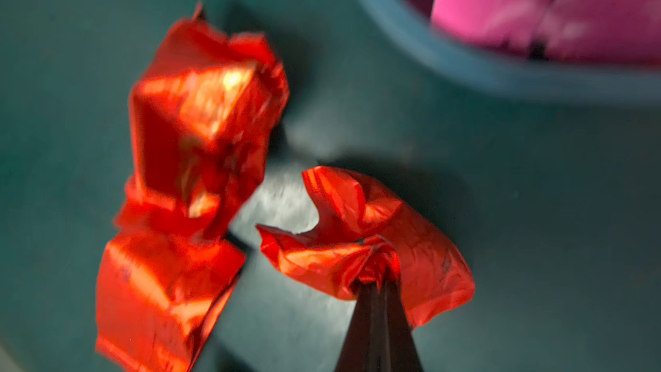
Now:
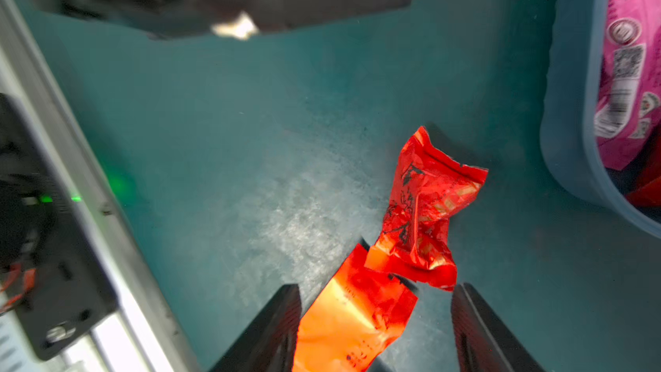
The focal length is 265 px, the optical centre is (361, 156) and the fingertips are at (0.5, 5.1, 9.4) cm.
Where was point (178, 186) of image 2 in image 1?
out of view
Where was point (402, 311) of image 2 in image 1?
[216, 277]
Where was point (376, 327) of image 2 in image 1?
[174, 303]
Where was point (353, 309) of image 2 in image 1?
[141, 283]
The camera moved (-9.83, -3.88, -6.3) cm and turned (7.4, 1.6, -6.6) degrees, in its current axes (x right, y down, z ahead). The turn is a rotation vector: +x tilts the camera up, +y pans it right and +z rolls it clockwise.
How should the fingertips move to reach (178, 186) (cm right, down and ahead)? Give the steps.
In image 1: out of view, so can't triangulate
Estimated depth: about 21.3 cm
Right of the camera = (x - centre x) * depth / focal length = (178 - 361) * 21.3 / 265 = -14.7 cm
Down from the camera = (y - centre y) * depth / focal length = (186 - 156) * 21.3 / 265 = 2.4 cm
Offset = (right, down, depth) - fingertips = (-14.7, 2.4, 21.3) - (0.5, 5.1, 9.4) = (-15.2, -2.7, 11.9) cm
Between the fingers? no
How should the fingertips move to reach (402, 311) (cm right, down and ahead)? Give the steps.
In image 1: (216, 277)
Lens distortion: small
Corrected for the turn = (216, 277) rotated by (-7.4, -1.6, 6.6) degrees = (180, 304)
Shift in x = 180 - 402 = -222 px
Pixels from centre = 180 - 361 = -181 px
Depth = (focal length * move right - pixels from centre * move ahead) / shift = (265 * (-9.83) - (-181) * (-6.3)) / (-222) = (-2604.95 - 1140.3) / (-222) = -3745.25 / (-222) = 16.9 cm
Right of the camera: about 2.6 cm
Down from the camera: about 9.3 cm
Offset = (right, down, depth) - fingertips = (2.6, 9.3, 16.9) - (0.5, 5.1, 9.4) = (2.1, 4.2, 7.5) cm
Between the fingers? no
